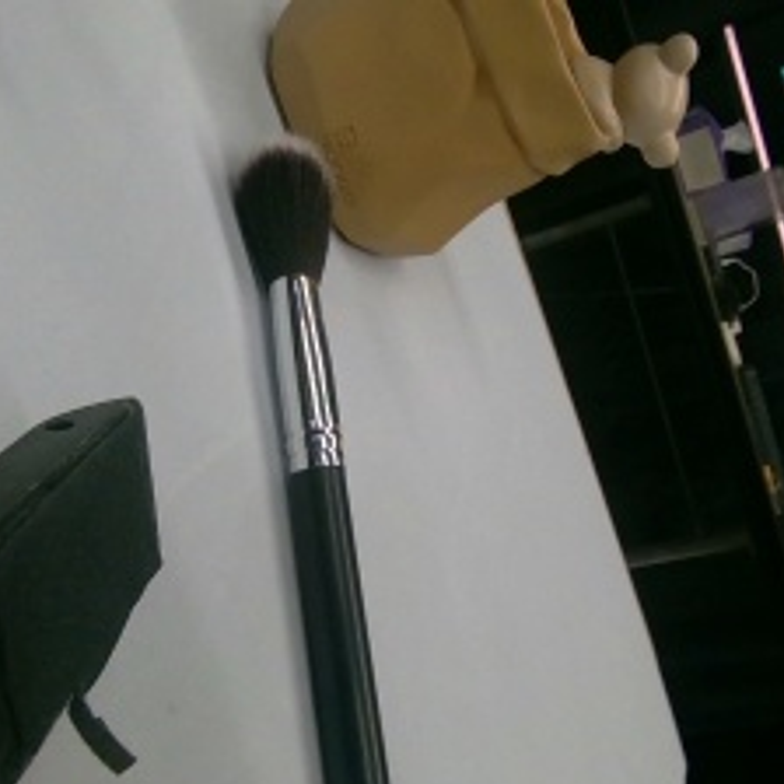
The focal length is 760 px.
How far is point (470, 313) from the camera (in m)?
0.312
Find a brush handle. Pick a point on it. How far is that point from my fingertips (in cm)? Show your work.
Where the fingertips would meet: pixel (478, 464), depth ≈ 11.2 cm
Brush handle: pixel (344, 701), depth ≈ 15.1 cm
Ahead = object depth - fingertip depth = 15.1 - 11.2 = 3.9 cm
Right of the fingertips ≈ -2.3 cm
Down from the fingertips ≈ 5.0 cm
Distance = sqrt(ahead^2 + right^2 + down^2) = sqrt(3.9^2 + (-2.3)^2 + 5.0^2) = 6.7 cm
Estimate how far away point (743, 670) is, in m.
1.880
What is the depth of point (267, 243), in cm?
17.6
